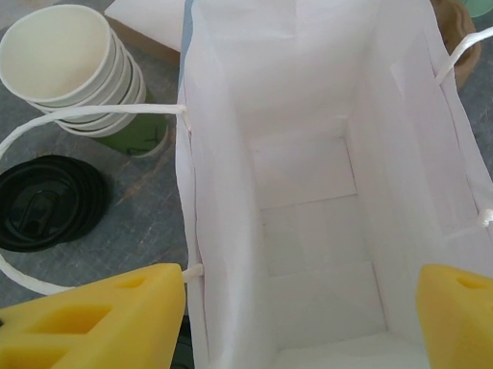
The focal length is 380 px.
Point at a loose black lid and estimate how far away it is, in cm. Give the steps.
Location: (45, 198)
Endpoints: (32, 159), (61, 243)
Size in the image = sqrt((61 - 32)**2 + (243 - 159)**2) = 89 px
True size ~ 9.0 cm
Depth = focal length * true size / size in the image = 380 * 9.0 / 89 = 38.4 cm
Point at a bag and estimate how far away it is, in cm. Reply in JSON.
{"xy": [318, 35], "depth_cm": 23.6}
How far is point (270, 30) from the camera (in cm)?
22.6
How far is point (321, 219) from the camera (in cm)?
40.5
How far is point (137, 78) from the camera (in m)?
0.345
